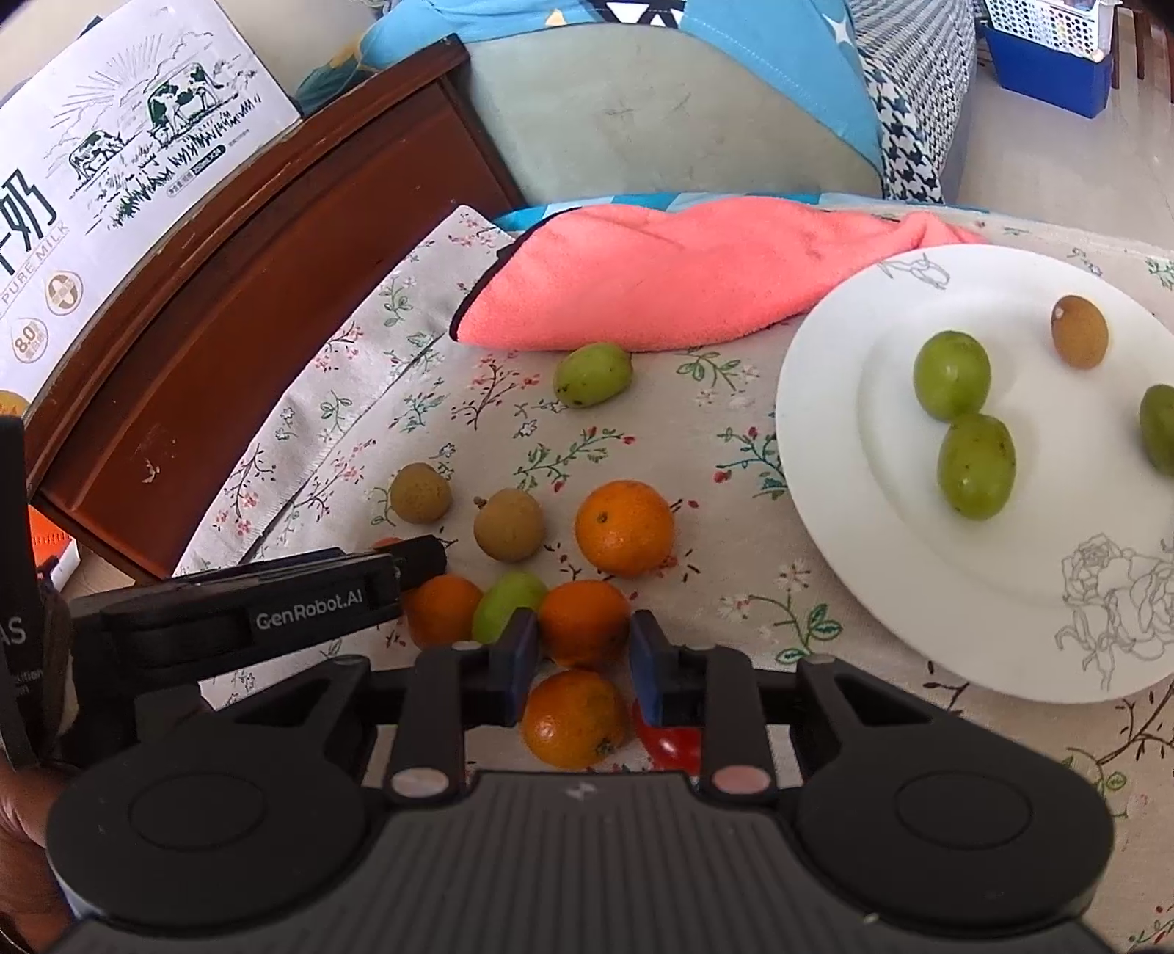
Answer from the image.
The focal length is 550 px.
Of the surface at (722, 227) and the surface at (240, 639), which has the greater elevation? the surface at (240, 639)
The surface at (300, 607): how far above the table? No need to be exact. 3 inches
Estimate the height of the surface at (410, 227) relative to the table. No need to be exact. 2 inches
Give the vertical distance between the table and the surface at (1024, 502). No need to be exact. 0 inches
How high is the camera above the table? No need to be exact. 6 inches
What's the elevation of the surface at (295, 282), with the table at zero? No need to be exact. 3 inches
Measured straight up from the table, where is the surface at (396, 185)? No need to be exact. 4 inches
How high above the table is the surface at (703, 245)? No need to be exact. 1 inch
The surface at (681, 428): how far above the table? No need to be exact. 0 inches
